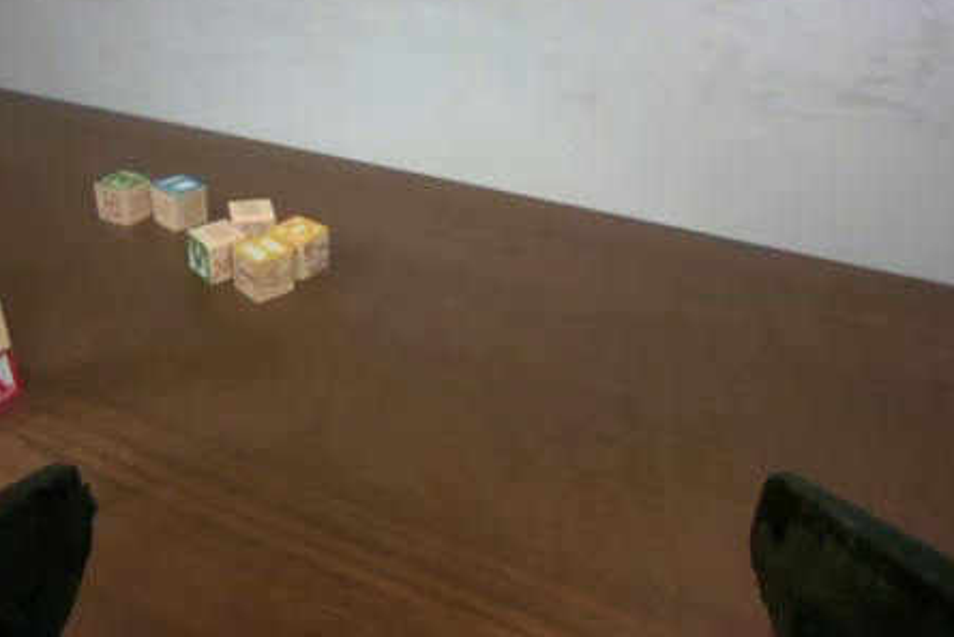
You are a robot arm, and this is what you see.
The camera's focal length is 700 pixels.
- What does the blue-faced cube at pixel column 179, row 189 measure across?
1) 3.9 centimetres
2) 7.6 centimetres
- 1
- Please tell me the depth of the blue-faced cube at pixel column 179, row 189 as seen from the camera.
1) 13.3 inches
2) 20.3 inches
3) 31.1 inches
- 2
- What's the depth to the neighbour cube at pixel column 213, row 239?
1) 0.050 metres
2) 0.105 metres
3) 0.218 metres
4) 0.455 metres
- 4
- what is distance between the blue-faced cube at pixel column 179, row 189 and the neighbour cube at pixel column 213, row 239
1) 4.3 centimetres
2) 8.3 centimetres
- 2
